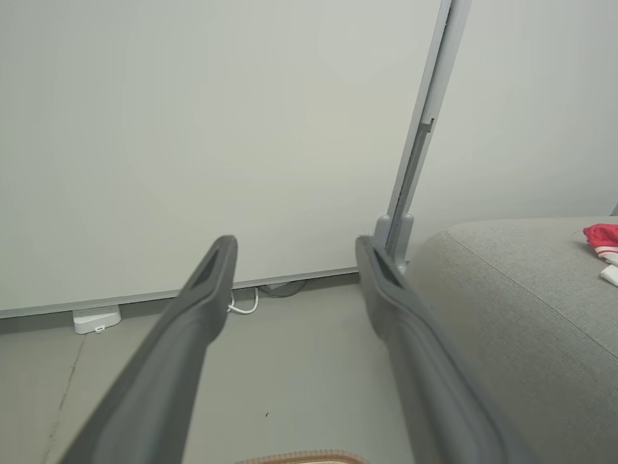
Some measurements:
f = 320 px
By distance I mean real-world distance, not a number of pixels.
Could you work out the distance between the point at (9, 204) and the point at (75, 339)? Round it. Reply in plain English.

The point at (9, 204) and the point at (75, 339) are 31 cm apart.

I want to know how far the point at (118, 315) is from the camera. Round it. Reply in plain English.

In this image, the depth of the point at (118, 315) is roughly 71 cm.

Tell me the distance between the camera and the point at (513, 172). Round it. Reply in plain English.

The depth of the point at (513, 172) is 92 cm.

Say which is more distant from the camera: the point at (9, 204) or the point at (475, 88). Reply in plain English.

Ranking the point at (9, 204) and the point at (475, 88) by depth, the farther comes out as the point at (475, 88).

